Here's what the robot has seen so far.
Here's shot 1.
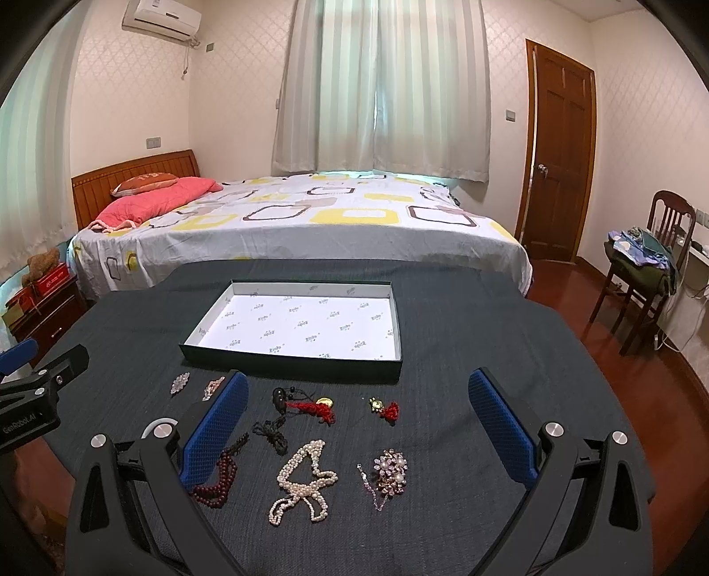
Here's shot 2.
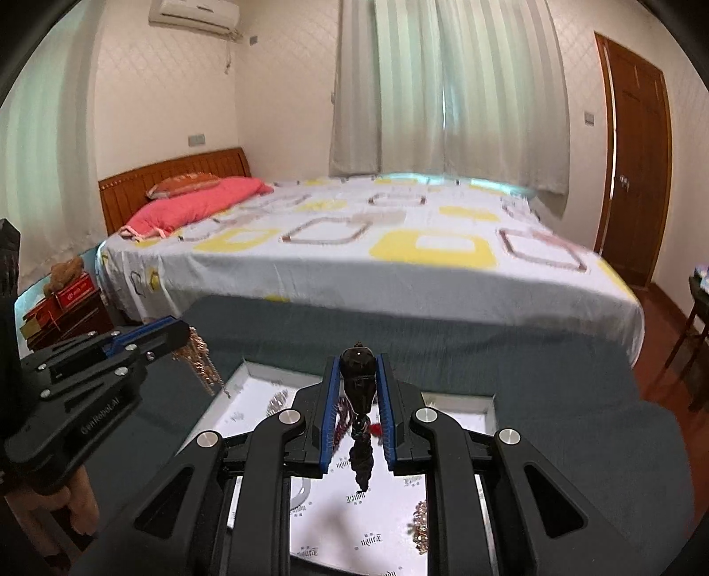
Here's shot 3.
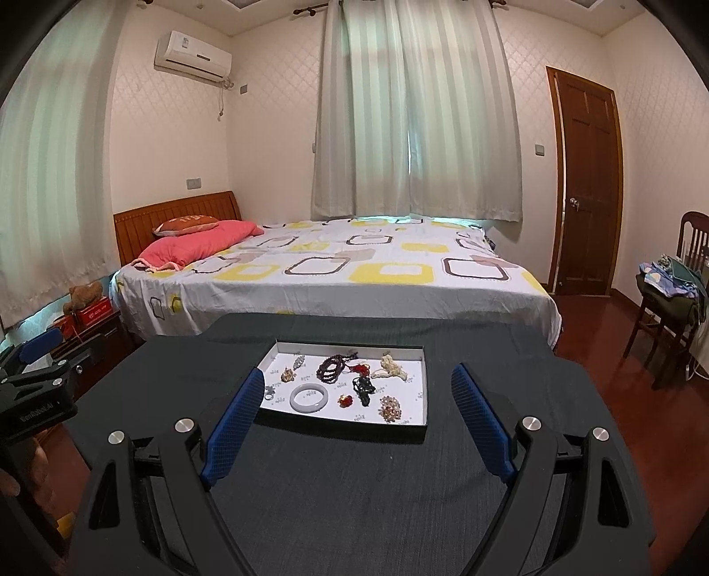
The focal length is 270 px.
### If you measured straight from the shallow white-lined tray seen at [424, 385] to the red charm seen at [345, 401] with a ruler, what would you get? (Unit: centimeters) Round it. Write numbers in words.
fourteen centimetres

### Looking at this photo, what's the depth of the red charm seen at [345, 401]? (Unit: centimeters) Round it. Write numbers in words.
forty-four centimetres

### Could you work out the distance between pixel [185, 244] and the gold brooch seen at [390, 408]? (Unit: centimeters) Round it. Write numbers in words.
one hundred forty-two centimetres

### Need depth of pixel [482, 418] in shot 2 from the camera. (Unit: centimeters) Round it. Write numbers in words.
twenty-seven centimetres

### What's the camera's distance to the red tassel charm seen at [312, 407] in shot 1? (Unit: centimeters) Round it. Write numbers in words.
twenty-nine centimetres

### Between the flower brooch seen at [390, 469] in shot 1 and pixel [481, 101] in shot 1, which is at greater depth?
pixel [481, 101] in shot 1

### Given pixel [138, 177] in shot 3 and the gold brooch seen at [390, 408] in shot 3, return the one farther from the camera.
pixel [138, 177] in shot 3

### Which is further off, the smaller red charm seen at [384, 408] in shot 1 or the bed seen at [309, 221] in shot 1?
the bed

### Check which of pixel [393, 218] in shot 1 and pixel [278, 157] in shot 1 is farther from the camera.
pixel [278, 157] in shot 1

